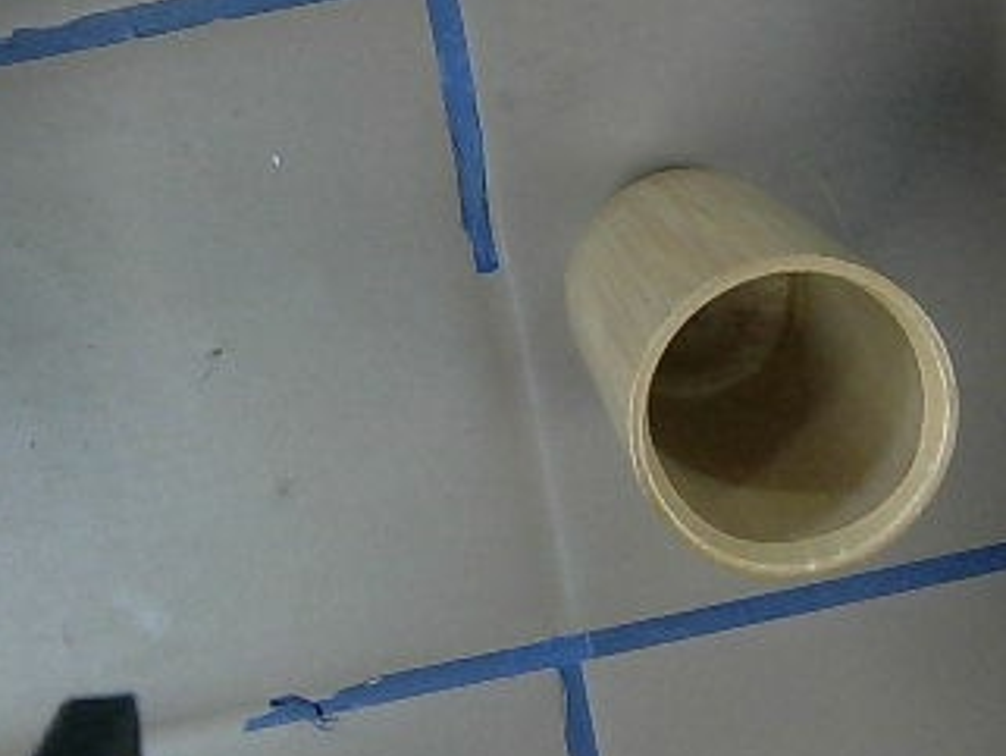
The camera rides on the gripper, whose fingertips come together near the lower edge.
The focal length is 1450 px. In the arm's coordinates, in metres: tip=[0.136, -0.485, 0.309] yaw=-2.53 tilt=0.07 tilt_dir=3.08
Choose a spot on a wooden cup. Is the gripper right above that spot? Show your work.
Wooden cup: at (772, 384)
Going straight down, the gripper lands at: (460, 249)
Error right in the picture ≈ 0.095 m
Error up in the picture ≈ -0.041 m
Picture right, in the arm's axes = (cos(yaw), sin(yaw)) = (cos(-2.53), sin(-2.53)) = (-0.819, -0.574)
Picture up, in the arm's axes = (-sin(yaw), cos(yaw)) = (0.574, -0.819)
Move = error right × picture right + error up × picture up = 0.095 × (-0.819, -0.574) + (-0.041) × (0.574, -0.819) = (-0.101, -0.021) m
New position = tip + move = (0.136, -0.485) + (-0.101, -0.021) = (0.035, -0.506) m
Distance to move = √((-0.101)² + (-0.021)²) = 0.103 m
Lined up (within 0.02 m)? 0.103 ≥ 0.02, so no
